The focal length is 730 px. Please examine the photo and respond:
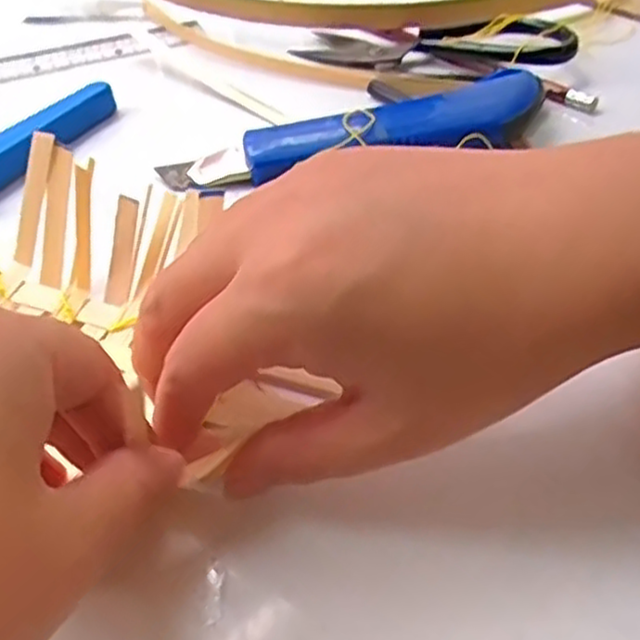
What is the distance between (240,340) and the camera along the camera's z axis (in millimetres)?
170

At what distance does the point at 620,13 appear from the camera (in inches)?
17.24

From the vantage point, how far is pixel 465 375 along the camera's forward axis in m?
0.168

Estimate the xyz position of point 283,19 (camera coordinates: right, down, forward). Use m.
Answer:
(-0.022, -0.181, 0.441)

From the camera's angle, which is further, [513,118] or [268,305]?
[513,118]

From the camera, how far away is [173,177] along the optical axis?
33.6 centimetres

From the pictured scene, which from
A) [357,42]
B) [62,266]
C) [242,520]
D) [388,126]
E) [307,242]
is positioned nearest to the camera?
[307,242]

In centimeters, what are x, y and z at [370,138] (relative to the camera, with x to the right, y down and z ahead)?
(2.2, -8.0, 32.4)

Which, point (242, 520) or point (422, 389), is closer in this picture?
point (422, 389)

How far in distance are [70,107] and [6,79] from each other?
0.078m

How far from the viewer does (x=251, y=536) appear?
0.682 ft

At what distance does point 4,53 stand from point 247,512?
1.179 ft

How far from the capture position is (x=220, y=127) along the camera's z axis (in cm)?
38.0

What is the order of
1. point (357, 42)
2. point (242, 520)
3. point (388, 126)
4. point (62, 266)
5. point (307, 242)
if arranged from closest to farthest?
point (307, 242) → point (242, 520) → point (62, 266) → point (388, 126) → point (357, 42)

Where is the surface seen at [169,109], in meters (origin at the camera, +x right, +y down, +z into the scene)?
(-0.080, -0.112, 0.390)

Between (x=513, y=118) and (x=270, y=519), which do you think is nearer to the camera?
(x=270, y=519)

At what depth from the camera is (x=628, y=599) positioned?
0.620 ft

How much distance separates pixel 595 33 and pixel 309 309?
341mm

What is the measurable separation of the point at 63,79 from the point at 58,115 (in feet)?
0.186

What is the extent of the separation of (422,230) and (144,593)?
121mm

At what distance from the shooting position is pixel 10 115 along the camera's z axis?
388mm

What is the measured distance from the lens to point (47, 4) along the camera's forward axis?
494 mm

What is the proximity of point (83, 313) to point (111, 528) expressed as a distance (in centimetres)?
13.7
